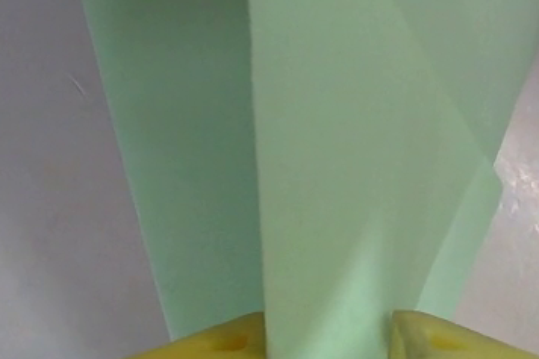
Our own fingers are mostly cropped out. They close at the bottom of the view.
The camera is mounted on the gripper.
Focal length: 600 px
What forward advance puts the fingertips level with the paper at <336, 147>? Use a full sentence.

Looking down the gripper's axis, the fingertips are behind the paper at <336, 147> by 3.8 centimeters.

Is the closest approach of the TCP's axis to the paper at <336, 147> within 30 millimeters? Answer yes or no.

yes

